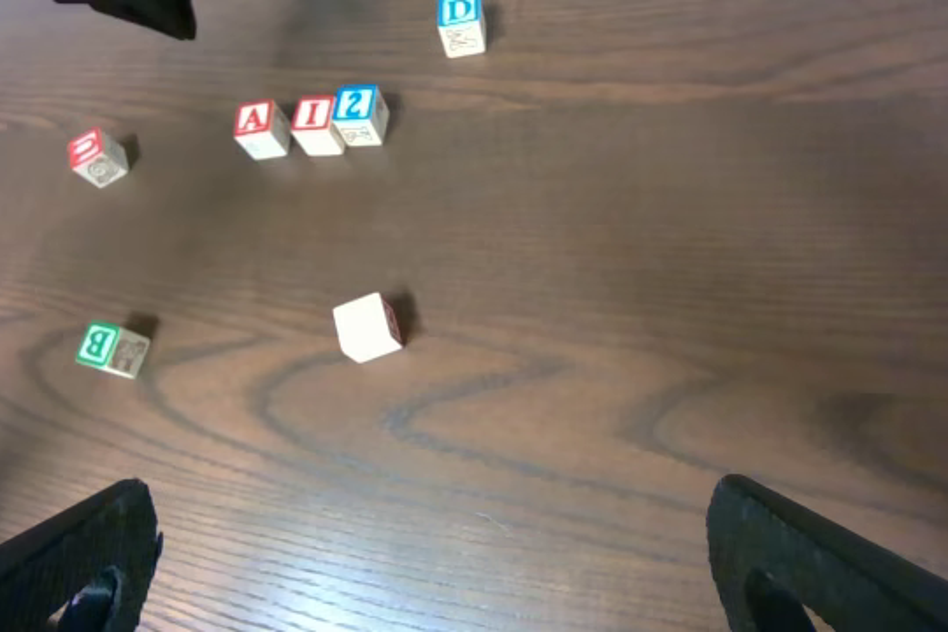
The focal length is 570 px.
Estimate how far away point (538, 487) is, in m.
0.312
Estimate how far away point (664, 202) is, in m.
0.347
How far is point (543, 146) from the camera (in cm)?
38.2
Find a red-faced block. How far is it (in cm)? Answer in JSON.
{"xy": [97, 155], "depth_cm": 45.3}
